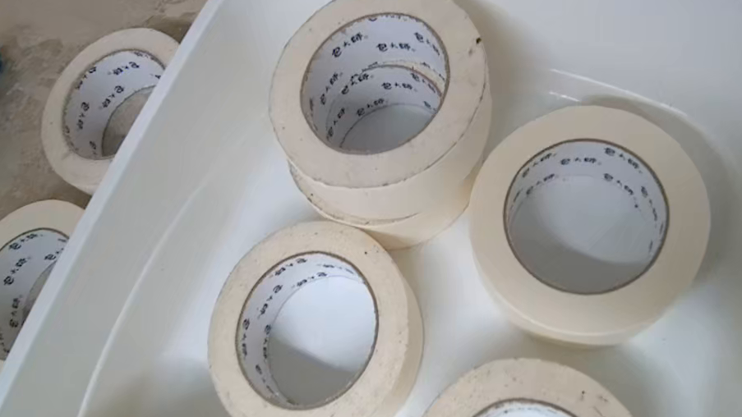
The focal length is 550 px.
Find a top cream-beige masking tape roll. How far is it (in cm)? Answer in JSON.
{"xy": [105, 84], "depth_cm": 40.3}
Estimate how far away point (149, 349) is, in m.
0.325
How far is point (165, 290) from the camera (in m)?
0.325
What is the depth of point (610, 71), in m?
0.312
